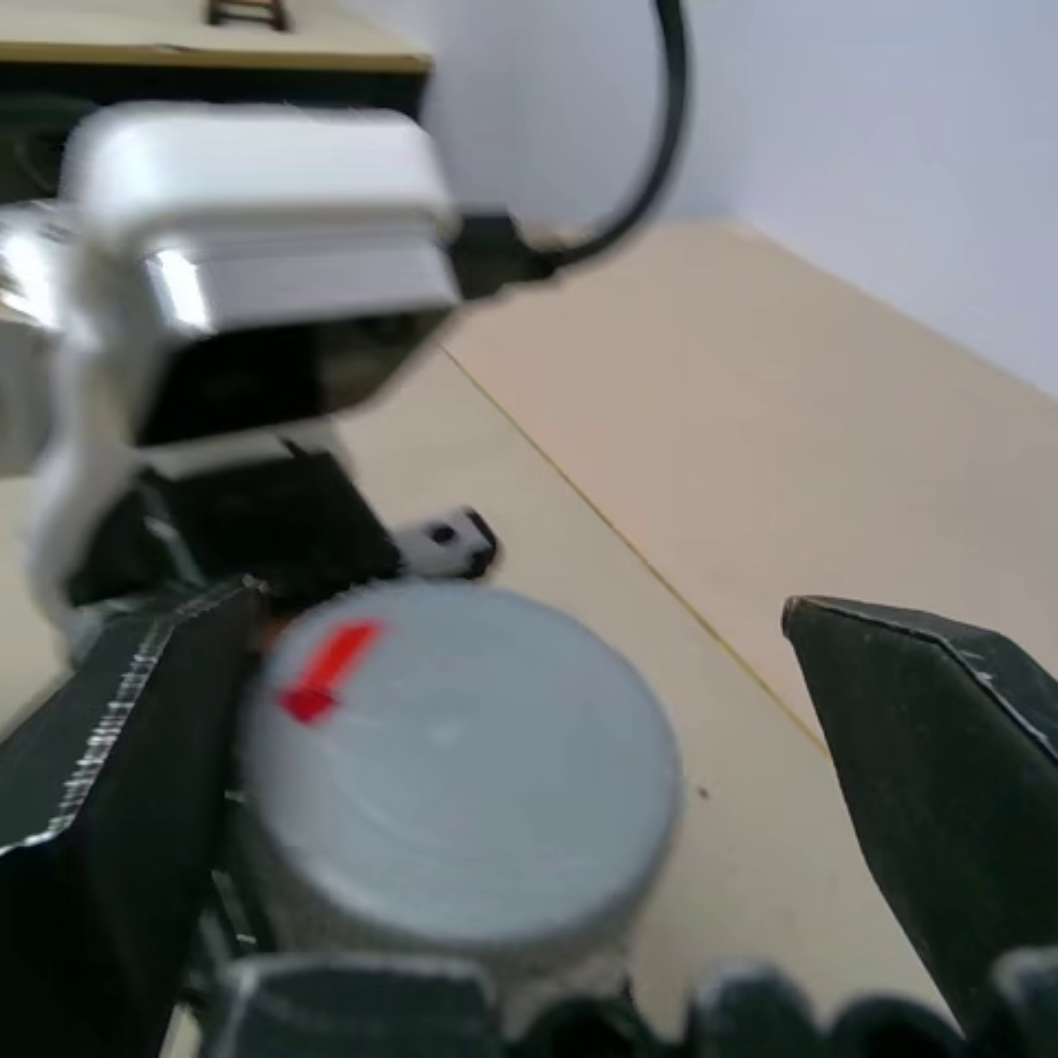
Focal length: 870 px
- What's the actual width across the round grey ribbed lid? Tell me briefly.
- About 43 mm.
